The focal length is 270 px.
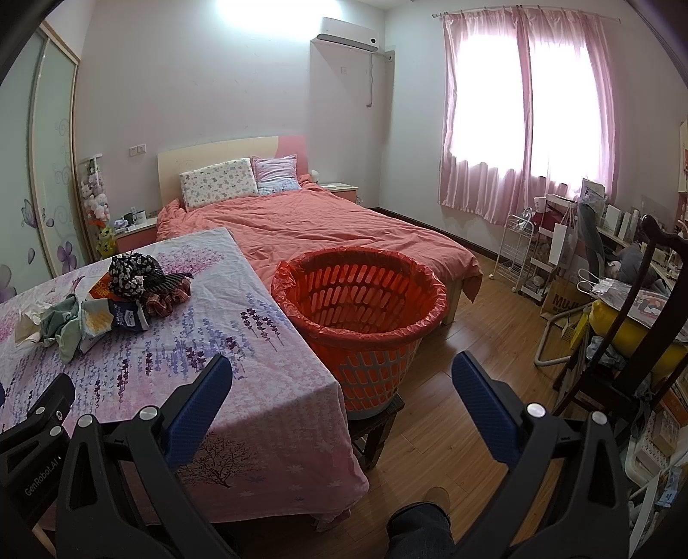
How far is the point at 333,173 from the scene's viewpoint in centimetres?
285.5

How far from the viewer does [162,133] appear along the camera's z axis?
5.471ft

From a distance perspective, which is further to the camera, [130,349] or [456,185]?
[456,185]

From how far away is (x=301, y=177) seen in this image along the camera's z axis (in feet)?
8.120

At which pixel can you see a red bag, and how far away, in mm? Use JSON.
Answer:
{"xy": [366, 301], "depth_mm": 572}

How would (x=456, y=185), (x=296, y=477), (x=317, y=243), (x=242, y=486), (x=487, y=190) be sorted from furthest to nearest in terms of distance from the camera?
(x=456, y=185)
(x=487, y=190)
(x=317, y=243)
(x=296, y=477)
(x=242, y=486)

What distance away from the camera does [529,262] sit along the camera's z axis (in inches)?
67.15

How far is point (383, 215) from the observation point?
1.681 metres

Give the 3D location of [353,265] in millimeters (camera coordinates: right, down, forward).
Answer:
(21, -31, 545)

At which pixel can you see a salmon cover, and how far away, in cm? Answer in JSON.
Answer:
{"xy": [327, 228], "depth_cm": 143.9}

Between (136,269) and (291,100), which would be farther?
(291,100)

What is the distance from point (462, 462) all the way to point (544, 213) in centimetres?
162.7

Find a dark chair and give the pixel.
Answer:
[661, 324]

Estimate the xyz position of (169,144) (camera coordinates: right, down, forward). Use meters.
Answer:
(-1.536, -1.207, 1.750)

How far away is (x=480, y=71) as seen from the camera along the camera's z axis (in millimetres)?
1635

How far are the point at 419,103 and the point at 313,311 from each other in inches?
114.51

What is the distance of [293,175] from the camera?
235.2 centimetres

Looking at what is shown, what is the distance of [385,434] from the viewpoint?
2.006ft

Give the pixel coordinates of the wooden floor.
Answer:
[473, 344]

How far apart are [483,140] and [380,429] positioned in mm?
2445

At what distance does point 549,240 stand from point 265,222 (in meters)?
1.966
